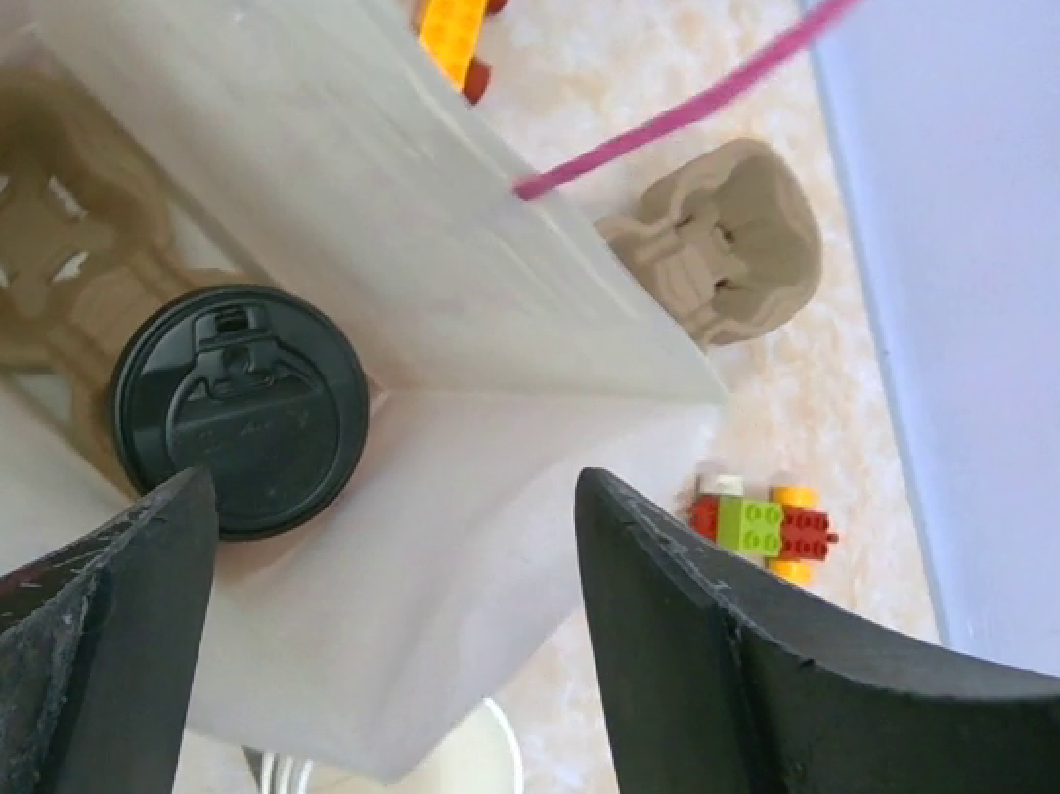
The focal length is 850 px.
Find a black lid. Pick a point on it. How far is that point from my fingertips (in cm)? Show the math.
Where the fingertips would meet: pixel (396, 484), depth ~ 14.9 cm
Black lid: pixel (237, 392), depth ~ 29.0 cm
Ahead = object depth - fingertip depth = 29.0 - 14.9 = 14.1 cm
Right of the fingertips ~ -5.8 cm
Down from the fingertips ~ -1.2 cm
Straight-line distance = sqrt(ahead**2 + right**2 + down**2) = sqrt(14.1**2 + (-5.8)**2 + (-1.2)**2) = 15.3 cm
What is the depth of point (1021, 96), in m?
0.537
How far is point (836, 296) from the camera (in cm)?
61.9
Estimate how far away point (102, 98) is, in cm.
34.4
